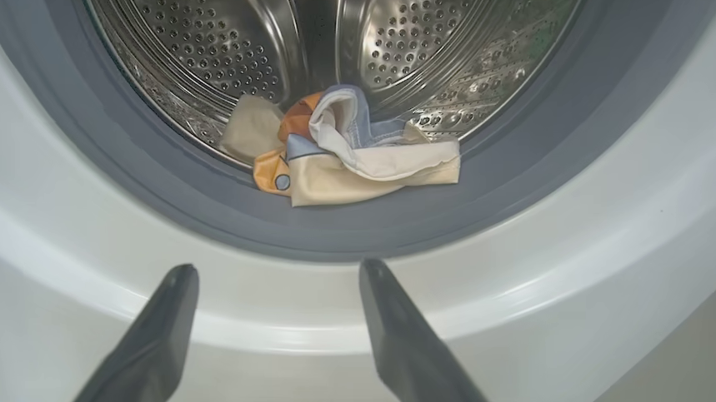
Query: Which is further into the scene, the drum at (x=223, y=17) or the point at (x=34, y=121)?
(A) the drum at (x=223, y=17) (B) the point at (x=34, y=121)
Result: A
Query: Which is further into the scene, the point at (x=561, y=180) or the point at (x=395, y=45)?
(A) the point at (x=395, y=45) (B) the point at (x=561, y=180)
Result: A
Query: Which is further into the scene, the point at (x=32, y=247) or the point at (x=560, y=124)?
(A) the point at (x=32, y=247) (B) the point at (x=560, y=124)
Result: B
